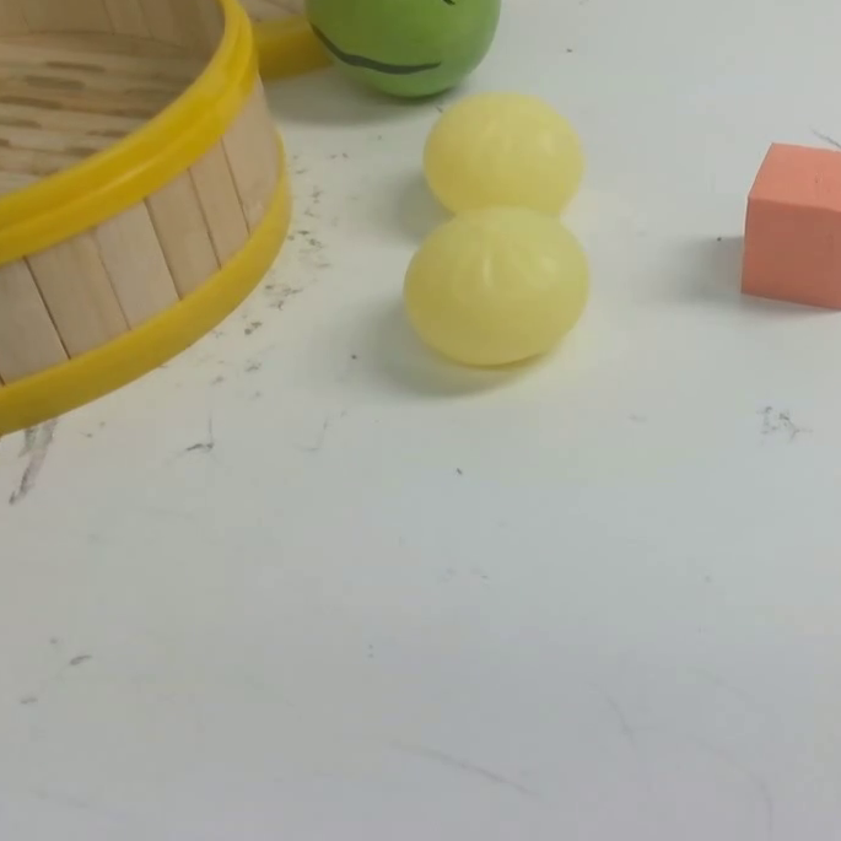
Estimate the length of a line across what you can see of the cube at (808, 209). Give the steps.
Actual span ≈ 4.8 cm
Endpoints: (793, 301), (819, 148)
Span in pixels = √((819 - 793)² + (301 - 148)²) = 155 px
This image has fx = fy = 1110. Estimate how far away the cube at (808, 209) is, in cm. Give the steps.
Distance = focal length × actual span / span in pixels = 1110 × 4.8 / 155 = 34.4 cm
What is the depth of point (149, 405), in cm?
33.5
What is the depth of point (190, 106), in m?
0.33
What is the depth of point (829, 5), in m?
0.52
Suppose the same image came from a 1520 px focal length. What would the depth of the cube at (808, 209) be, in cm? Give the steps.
Distance = focal length × actual span / span in pixels = 1520 × 4.8 / 155 = 47.1 cm
